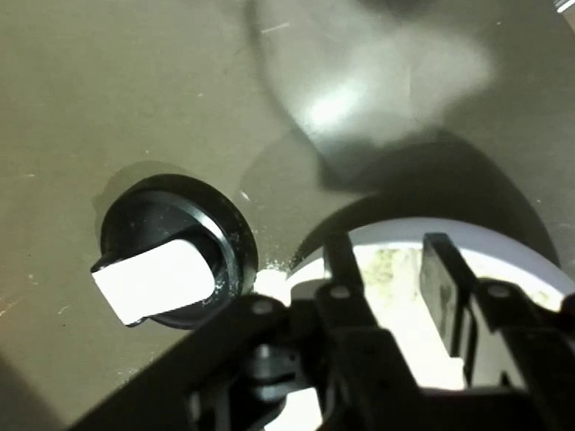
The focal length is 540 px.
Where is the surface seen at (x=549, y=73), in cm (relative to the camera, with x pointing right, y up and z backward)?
(11.0, 6.0, -22.7)

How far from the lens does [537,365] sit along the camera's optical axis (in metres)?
0.093

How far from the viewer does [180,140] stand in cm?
30.0

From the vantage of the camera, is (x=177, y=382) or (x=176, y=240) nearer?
(x=177, y=382)

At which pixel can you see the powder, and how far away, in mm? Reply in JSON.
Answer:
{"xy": [393, 271], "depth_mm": 215}

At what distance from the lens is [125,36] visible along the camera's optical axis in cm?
28.7

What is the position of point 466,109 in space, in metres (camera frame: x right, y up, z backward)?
(0.081, 0.048, -0.244)

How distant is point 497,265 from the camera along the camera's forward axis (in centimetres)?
19.8

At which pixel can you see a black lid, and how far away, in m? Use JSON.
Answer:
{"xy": [238, 257], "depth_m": 0.297}

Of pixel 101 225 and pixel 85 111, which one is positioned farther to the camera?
pixel 101 225

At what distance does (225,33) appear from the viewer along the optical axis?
26.7cm

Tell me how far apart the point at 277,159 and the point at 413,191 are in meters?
0.072

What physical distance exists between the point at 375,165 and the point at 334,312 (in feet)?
0.528

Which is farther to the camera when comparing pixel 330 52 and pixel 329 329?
pixel 330 52

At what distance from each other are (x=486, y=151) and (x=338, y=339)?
0.582 ft

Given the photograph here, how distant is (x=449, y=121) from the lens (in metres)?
0.249

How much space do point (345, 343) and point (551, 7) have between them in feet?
0.611

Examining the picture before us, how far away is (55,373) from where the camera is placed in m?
0.421

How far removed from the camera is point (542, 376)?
91mm
